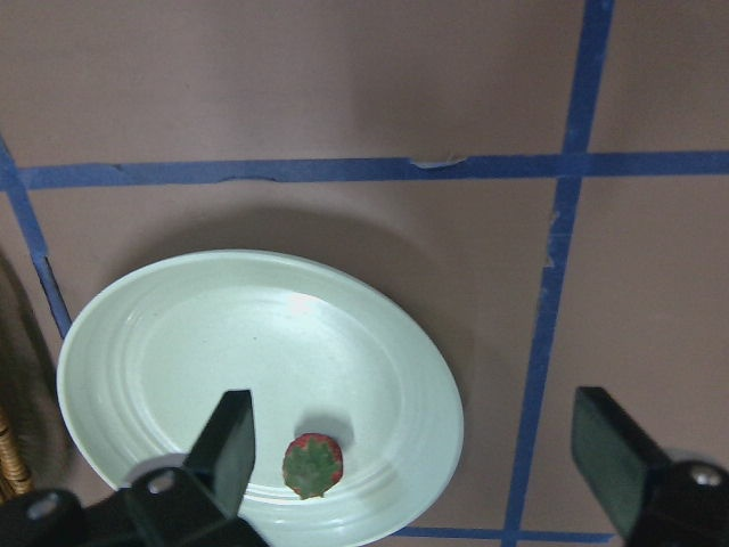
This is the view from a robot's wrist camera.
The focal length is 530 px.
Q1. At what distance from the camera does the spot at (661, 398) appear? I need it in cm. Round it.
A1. 27 centimetres

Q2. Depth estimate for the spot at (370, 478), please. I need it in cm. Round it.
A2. 29 centimetres

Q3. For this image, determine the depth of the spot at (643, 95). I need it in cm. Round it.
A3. 20 centimetres

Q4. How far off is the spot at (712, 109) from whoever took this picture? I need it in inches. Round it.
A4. 8 inches

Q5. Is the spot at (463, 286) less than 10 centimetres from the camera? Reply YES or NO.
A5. NO

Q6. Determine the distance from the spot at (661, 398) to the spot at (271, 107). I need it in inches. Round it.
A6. 9 inches

